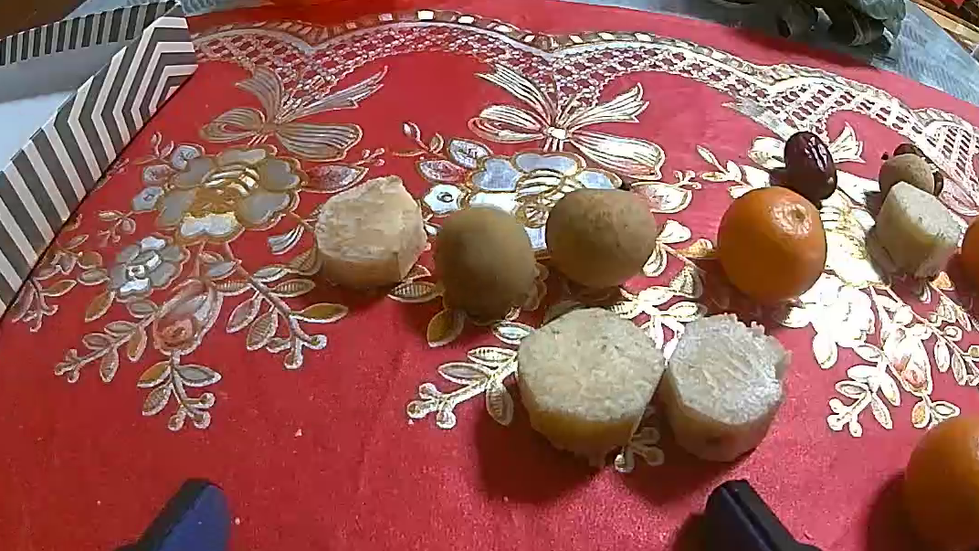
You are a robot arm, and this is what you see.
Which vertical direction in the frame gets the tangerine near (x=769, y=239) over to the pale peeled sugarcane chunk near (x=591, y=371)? down
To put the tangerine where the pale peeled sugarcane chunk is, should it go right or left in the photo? left
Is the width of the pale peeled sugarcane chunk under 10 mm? no
